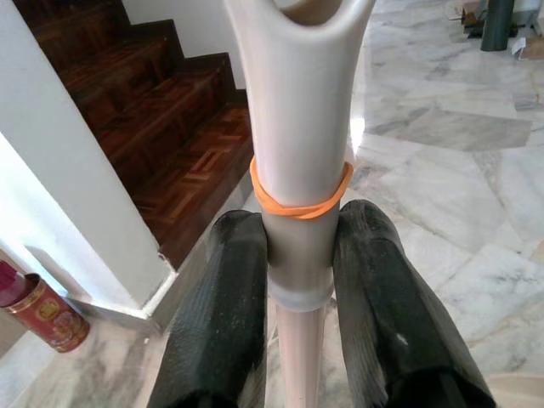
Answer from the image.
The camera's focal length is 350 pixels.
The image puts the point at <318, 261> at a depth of 9.2 cm.
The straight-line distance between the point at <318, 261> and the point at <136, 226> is 89.2 cm.
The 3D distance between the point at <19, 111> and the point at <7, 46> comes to 11.6 cm.
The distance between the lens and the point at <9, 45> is 63.2 cm.
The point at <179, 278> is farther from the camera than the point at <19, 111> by 38.4 cm.
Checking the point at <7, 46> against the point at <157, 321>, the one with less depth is the point at <7, 46>.
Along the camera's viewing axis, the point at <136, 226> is 90.1 cm out.
